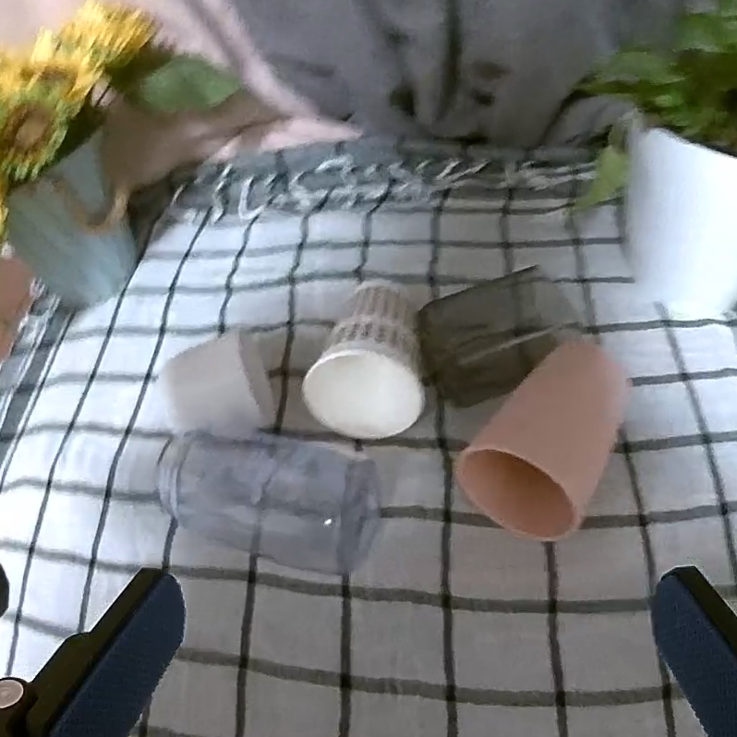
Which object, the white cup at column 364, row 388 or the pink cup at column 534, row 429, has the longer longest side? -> The pink cup
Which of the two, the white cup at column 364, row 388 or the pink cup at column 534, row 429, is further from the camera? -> The white cup
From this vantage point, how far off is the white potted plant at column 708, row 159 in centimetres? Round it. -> About 30 centimeters
